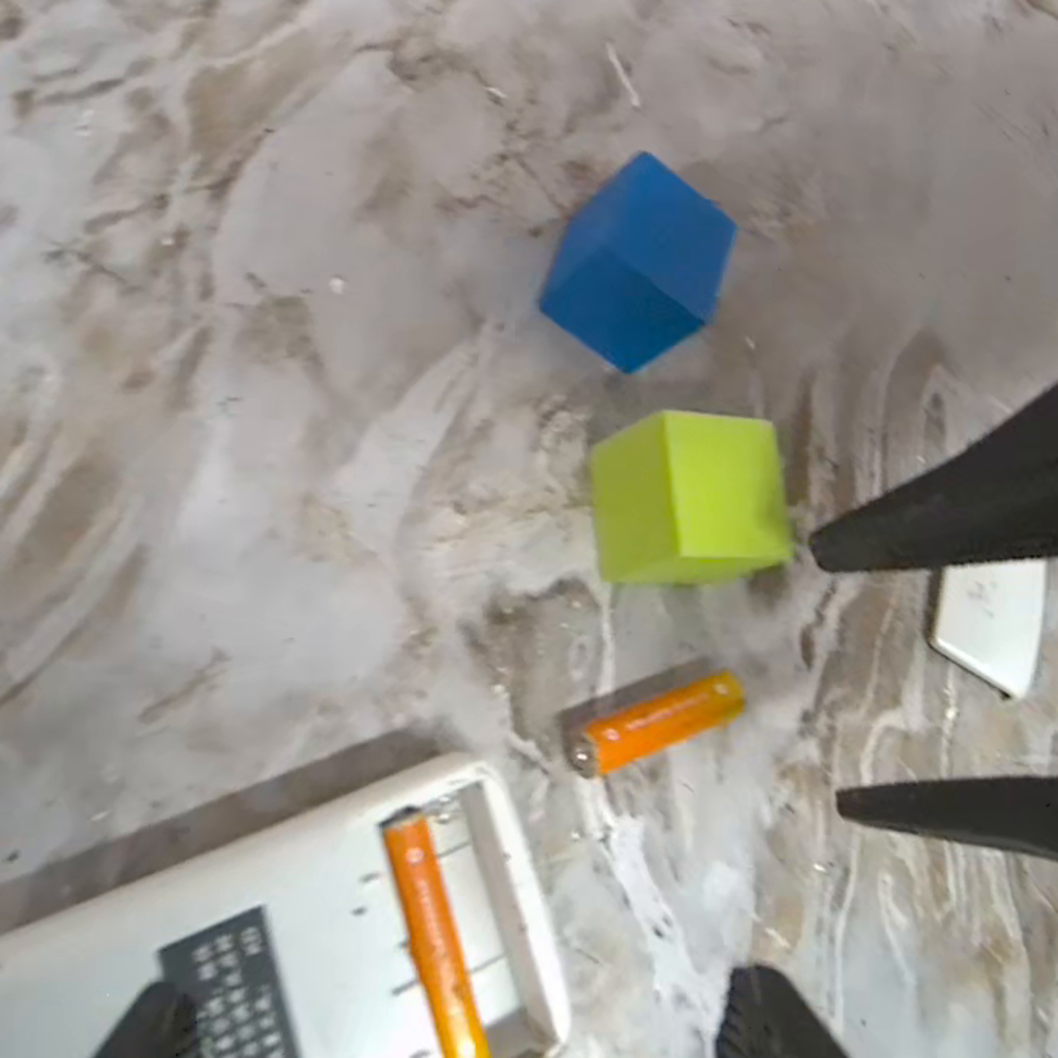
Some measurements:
Q1. Looking from the camera, should the label 'the orange battery located at column 412, row 843 is on the right of the blue cube located at column 636, row 269' be rejected?
A1. yes

Q2. If we keep only the pixel columns to the left of the green cube located at column 687, row 479's center, is the orange battery located at column 412, row 843's center kept?
A2. yes

